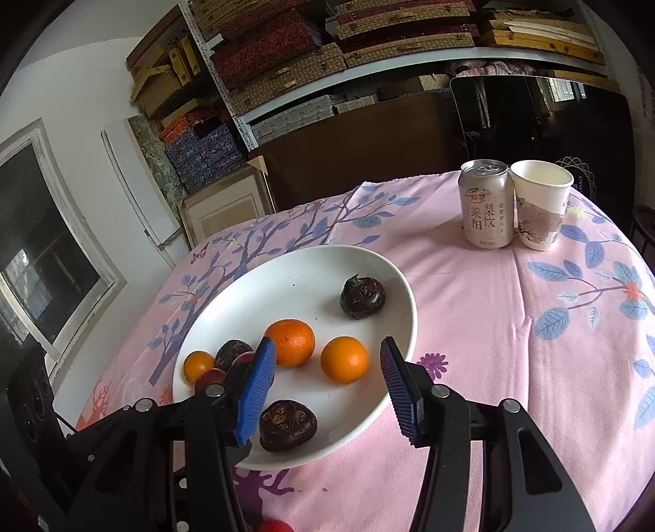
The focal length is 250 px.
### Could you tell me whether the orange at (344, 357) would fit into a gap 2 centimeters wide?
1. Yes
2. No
2

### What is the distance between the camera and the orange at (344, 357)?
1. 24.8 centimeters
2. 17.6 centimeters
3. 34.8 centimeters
2

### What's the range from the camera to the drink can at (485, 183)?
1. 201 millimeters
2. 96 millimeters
1

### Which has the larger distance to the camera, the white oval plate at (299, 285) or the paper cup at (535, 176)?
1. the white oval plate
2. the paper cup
1

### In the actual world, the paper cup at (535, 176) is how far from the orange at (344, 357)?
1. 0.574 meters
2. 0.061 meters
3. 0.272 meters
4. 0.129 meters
3

